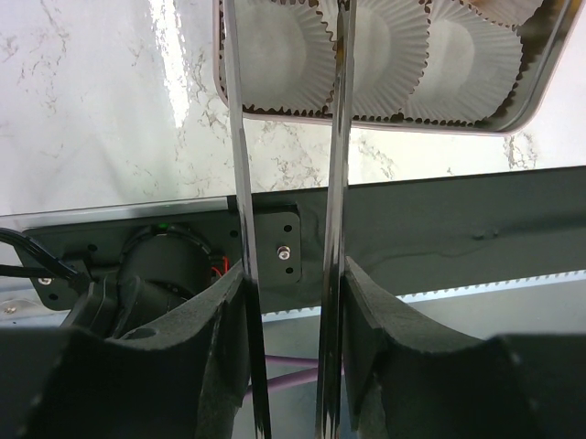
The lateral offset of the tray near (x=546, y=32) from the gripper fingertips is 14.0 centimeters to the right.
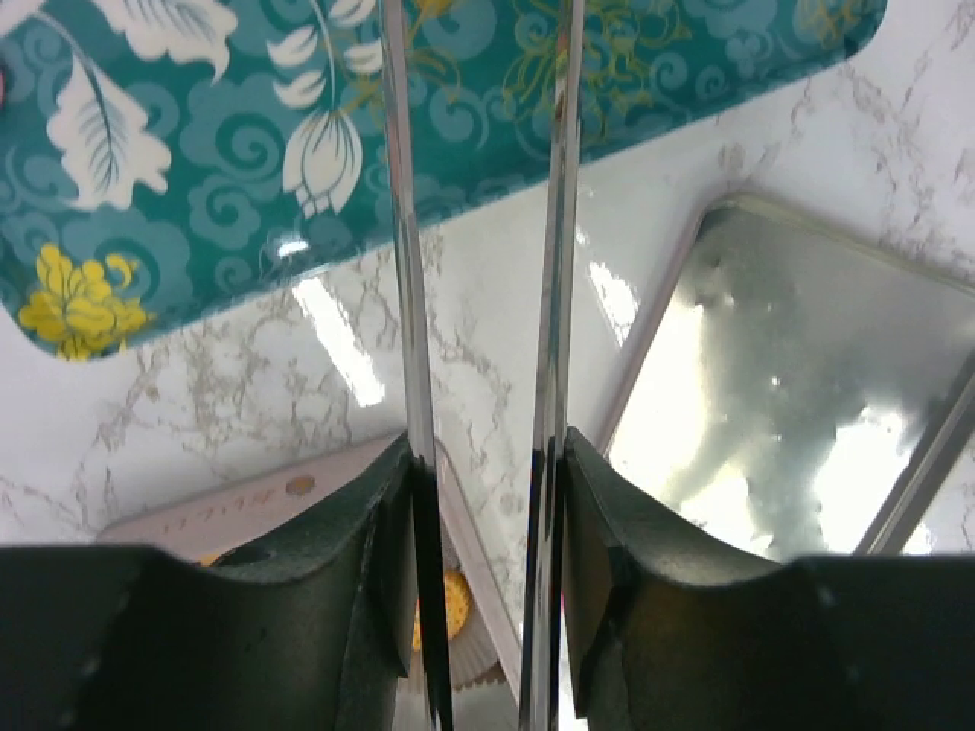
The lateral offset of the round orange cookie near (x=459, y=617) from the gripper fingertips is 1.7 centimeters to the left.
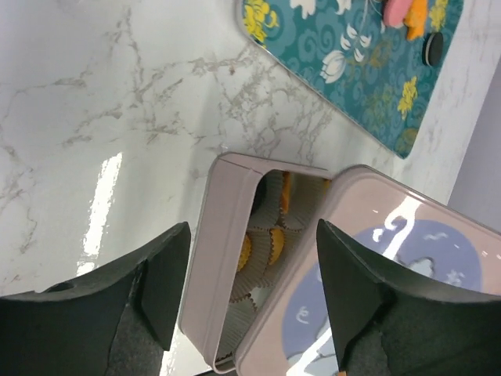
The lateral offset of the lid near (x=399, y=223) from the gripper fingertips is 9.8 centimeters to the right.
